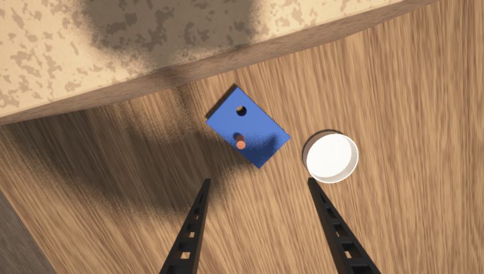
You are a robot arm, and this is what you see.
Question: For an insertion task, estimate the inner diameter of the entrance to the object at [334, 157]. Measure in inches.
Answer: 2.2

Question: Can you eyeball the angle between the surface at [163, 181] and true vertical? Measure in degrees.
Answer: 90

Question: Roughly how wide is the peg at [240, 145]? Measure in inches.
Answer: 0.3

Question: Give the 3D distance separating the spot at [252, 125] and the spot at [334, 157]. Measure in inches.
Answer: 4.3

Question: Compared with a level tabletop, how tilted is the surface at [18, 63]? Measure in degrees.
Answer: 0

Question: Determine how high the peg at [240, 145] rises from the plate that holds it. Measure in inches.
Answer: 0.9

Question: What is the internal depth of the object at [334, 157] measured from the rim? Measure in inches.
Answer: 0.5

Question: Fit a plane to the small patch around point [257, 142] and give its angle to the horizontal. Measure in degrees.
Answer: 0

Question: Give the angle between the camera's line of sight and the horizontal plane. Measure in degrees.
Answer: 75

